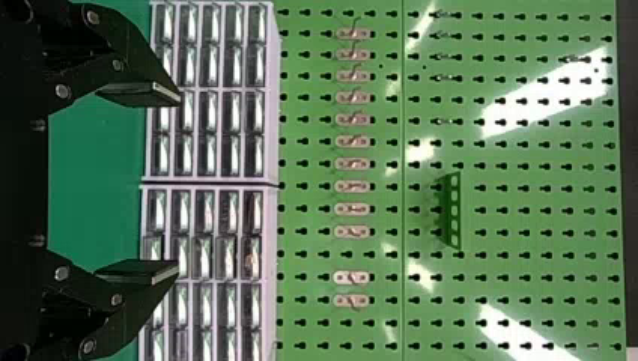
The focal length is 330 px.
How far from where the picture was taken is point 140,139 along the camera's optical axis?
1.830ft

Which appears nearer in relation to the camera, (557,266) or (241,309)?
(241,309)

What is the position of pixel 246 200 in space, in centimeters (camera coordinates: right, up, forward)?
(-12.8, -2.9, 55.7)

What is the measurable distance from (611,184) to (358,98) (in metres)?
0.59

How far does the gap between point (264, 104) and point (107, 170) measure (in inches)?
10.34

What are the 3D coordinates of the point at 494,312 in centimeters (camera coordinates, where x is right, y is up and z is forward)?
(37.7, -27.9, 69.9)

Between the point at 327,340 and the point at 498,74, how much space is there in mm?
701

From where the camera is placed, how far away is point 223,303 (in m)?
0.55

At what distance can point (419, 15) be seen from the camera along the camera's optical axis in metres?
0.73

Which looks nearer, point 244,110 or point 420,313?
point 244,110

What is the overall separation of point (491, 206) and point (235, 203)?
54.4 cm

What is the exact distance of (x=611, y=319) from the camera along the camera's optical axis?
69.7cm

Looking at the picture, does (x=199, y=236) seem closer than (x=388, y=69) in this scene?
Yes

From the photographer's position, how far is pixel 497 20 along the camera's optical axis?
2.403 feet

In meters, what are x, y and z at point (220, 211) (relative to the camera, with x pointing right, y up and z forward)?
(-0.170, -0.047, 0.553)

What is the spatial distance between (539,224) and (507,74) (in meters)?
0.34

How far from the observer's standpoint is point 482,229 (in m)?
0.71

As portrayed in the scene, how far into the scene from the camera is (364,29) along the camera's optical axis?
730 mm

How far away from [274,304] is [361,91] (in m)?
0.50

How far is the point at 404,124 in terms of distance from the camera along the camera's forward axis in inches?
28.36

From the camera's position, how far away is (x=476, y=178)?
2.344ft
